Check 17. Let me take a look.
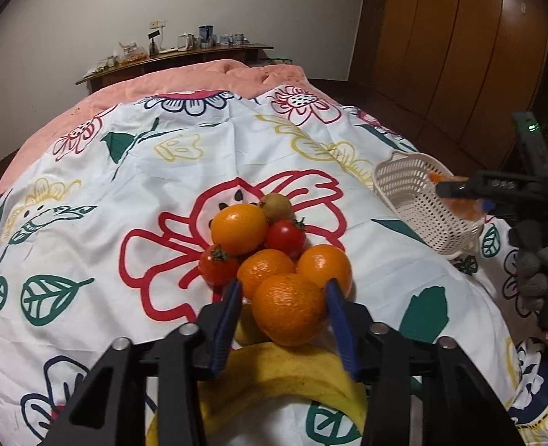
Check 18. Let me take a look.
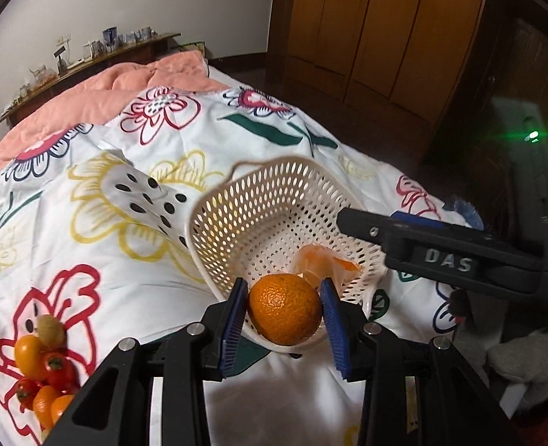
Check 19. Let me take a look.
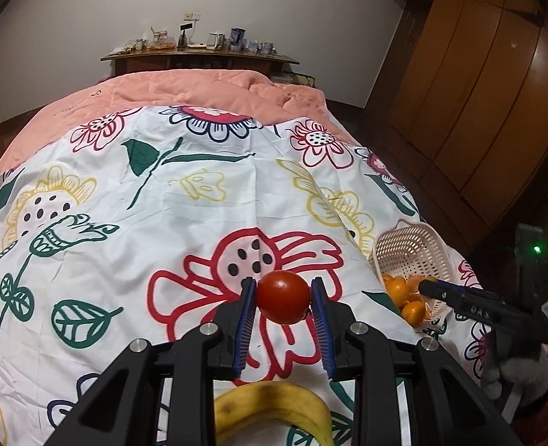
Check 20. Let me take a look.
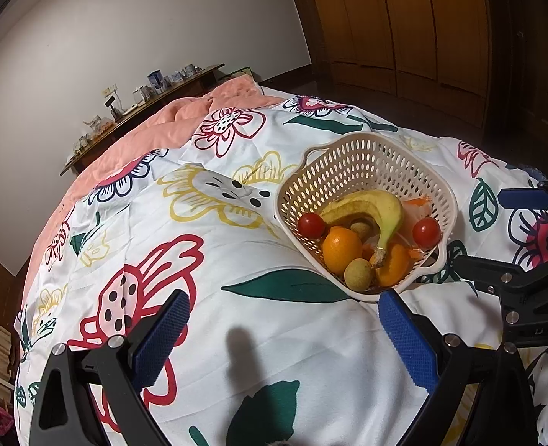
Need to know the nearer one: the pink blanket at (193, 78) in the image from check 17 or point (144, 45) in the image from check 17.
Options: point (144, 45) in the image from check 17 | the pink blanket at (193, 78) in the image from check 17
the pink blanket at (193, 78) in the image from check 17
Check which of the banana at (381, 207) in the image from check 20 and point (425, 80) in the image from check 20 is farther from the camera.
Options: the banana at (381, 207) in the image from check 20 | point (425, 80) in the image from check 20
point (425, 80) in the image from check 20
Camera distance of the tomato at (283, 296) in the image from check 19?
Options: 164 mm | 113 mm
113 mm
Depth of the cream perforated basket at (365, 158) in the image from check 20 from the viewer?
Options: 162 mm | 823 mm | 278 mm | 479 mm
278 mm
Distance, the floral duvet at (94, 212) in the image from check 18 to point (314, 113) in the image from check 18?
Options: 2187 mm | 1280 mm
2187 mm
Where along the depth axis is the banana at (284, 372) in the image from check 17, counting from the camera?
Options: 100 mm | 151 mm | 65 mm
100 mm
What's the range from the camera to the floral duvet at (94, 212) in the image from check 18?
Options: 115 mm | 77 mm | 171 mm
171 mm
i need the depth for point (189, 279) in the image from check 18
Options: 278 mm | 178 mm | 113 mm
178 mm
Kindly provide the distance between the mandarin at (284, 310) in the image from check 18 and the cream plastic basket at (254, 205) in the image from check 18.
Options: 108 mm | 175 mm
175 mm
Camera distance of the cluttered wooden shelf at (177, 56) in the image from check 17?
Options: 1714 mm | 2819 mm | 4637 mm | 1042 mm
1714 mm
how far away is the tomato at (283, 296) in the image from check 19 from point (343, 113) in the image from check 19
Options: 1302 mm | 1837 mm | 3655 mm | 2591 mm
3655 mm
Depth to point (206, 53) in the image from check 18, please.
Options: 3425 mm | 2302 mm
2302 mm
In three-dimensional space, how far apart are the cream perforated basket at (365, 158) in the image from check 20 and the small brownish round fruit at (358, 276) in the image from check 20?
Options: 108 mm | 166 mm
166 mm
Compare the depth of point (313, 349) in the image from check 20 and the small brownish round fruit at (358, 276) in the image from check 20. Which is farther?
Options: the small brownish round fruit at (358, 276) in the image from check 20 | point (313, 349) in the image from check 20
the small brownish round fruit at (358, 276) in the image from check 20
